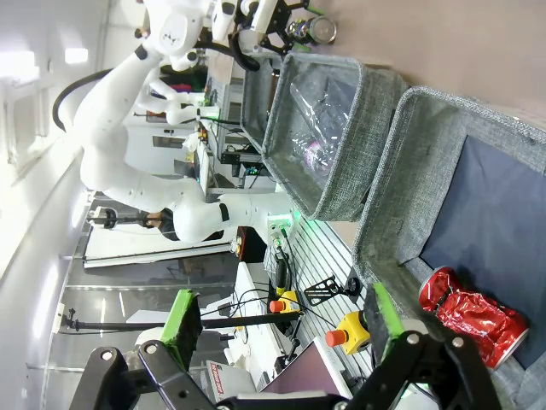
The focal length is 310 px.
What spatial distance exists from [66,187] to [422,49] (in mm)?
4329

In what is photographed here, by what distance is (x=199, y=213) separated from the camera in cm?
97.1

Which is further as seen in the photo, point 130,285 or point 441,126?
point 130,285

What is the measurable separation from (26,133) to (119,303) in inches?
85.66

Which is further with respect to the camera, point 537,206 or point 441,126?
point 441,126

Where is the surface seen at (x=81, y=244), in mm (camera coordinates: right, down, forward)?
(-2611, 459, 3629)

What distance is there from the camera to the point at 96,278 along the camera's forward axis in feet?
10.836

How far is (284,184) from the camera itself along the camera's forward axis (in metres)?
0.521

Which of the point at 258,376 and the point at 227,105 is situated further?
the point at 227,105

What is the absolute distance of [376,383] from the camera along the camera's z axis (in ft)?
0.248

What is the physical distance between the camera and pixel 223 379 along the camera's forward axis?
0.975 metres

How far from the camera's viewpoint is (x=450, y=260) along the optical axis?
314mm

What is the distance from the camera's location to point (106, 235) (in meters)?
3.299

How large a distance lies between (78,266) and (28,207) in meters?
1.106

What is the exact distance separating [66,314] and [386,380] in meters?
0.739

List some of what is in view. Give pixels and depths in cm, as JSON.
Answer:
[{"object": "red can", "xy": [473, 312], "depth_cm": 24.0}]

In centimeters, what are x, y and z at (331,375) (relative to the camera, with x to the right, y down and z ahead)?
(14.6, 41.7, 70.0)

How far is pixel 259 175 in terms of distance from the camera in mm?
3024
